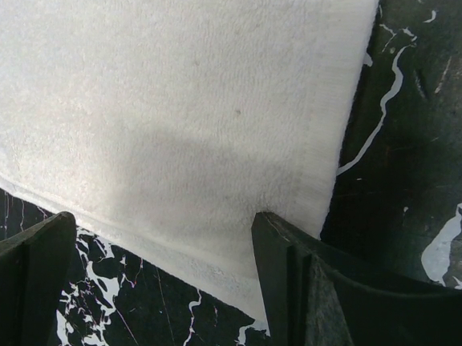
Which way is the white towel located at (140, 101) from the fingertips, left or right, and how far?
0.011 m left.
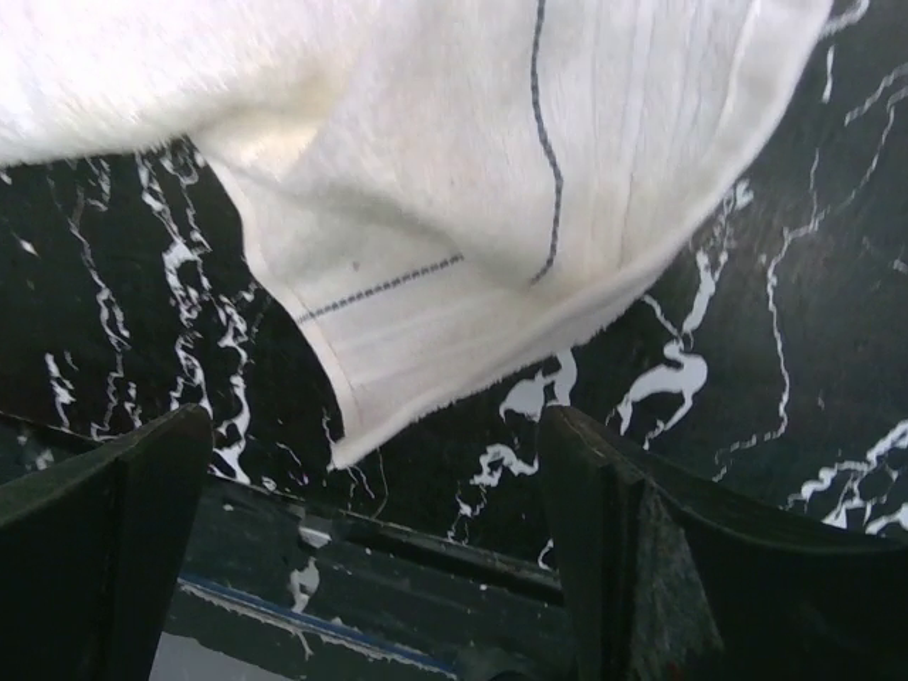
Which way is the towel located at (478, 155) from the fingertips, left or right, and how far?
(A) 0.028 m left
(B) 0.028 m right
(B) 0.028 m right
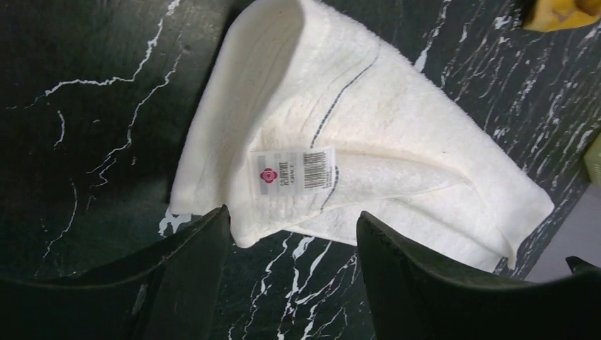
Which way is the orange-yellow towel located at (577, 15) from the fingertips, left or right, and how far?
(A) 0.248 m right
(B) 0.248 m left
(A) 0.248 m right
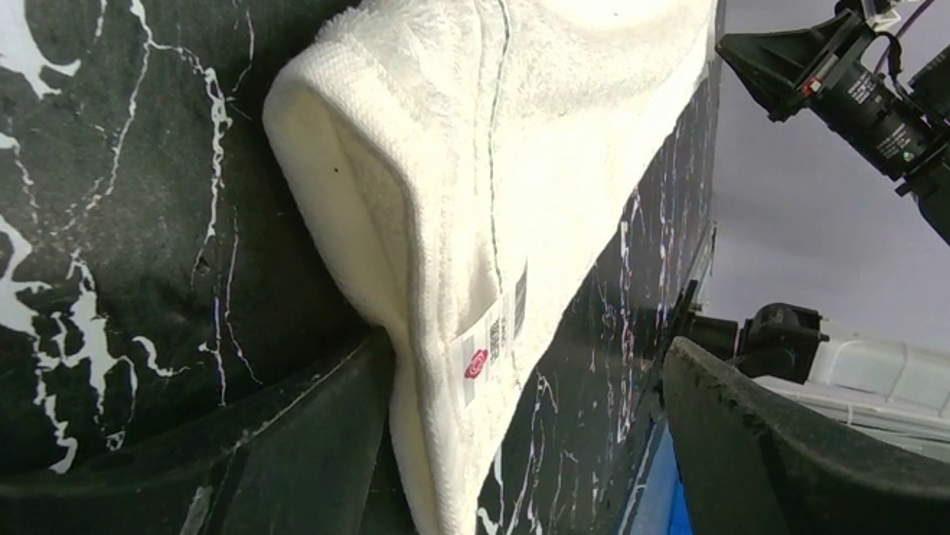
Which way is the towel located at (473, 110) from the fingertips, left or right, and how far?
0.011 m left.
